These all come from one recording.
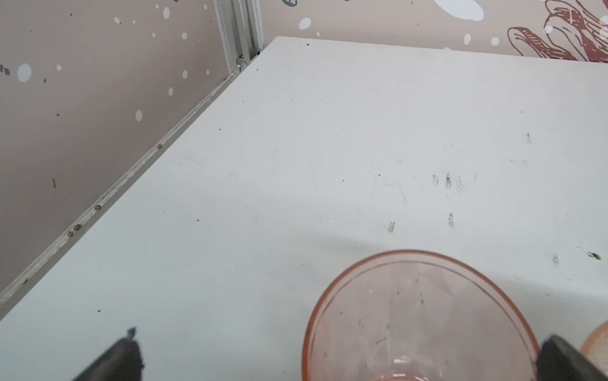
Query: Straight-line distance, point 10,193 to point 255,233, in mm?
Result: around 189 millimeters
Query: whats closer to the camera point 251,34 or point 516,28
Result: point 516,28
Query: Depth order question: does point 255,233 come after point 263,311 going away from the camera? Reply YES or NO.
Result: YES
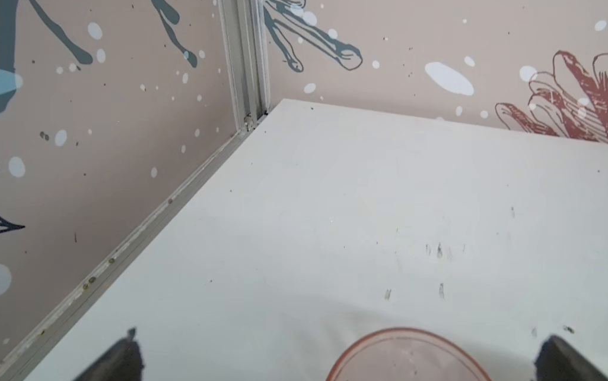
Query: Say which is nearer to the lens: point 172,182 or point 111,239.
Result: point 111,239
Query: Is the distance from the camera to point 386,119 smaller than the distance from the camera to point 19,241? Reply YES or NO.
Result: NO
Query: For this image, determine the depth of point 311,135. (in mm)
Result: around 478 millimeters
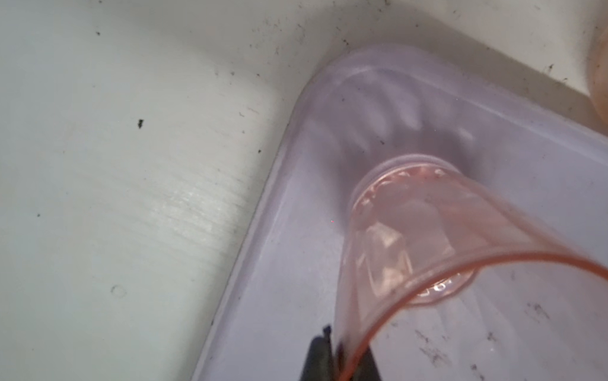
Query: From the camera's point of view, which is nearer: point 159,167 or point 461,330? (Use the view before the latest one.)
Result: point 461,330
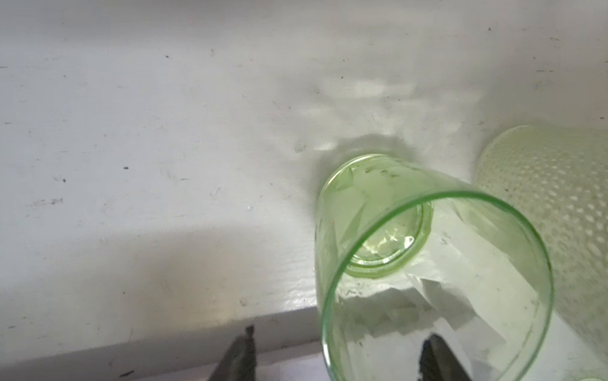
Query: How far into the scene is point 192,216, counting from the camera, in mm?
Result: around 182 millimeters
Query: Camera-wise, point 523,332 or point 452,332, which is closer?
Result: point 523,332
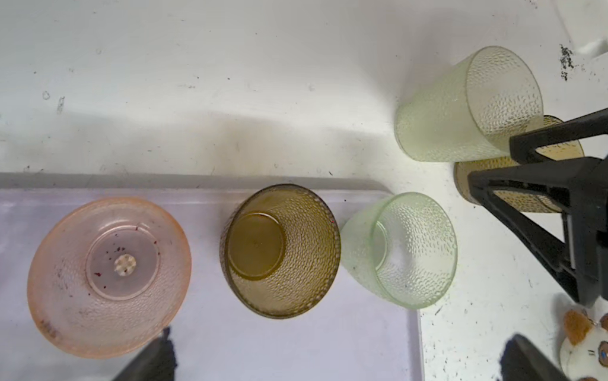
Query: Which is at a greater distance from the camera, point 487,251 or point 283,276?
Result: point 487,251
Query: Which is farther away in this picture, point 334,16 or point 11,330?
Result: point 334,16
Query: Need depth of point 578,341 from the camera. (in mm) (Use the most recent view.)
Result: around 401 millimeters
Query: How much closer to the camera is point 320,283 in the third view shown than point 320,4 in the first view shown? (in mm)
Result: 306 millimeters
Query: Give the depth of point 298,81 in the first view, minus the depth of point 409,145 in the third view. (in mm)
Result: 269 millimeters
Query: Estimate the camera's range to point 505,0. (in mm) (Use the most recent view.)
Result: around 453 millimeters
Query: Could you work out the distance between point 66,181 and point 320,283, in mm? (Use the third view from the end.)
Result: around 104 millimeters
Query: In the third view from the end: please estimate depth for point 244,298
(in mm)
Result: around 174 millimeters
